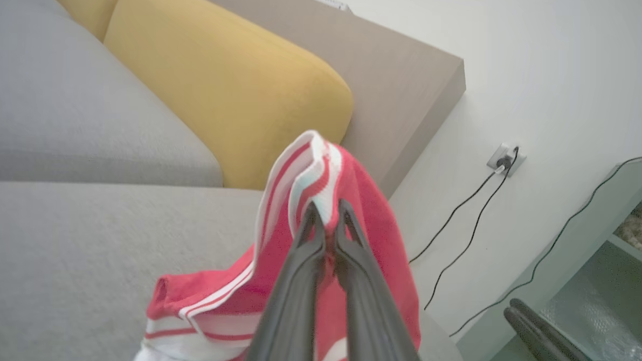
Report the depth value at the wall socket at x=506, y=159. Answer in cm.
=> 80.7 cm.
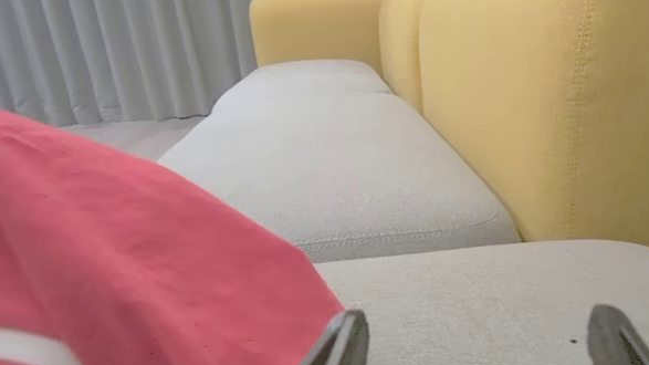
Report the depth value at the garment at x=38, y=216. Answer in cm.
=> 19.0 cm.
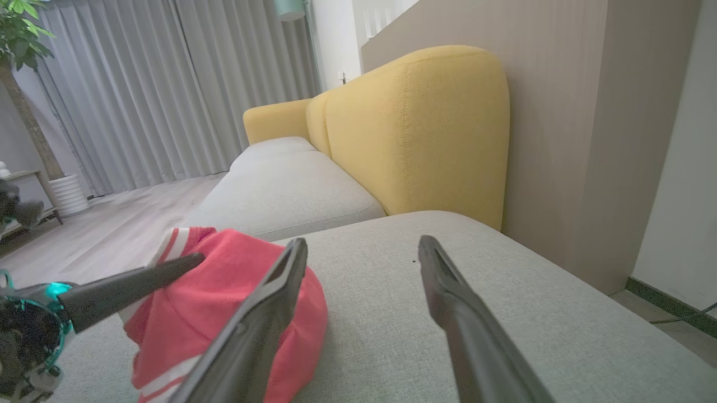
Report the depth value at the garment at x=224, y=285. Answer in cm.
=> 19.0 cm.
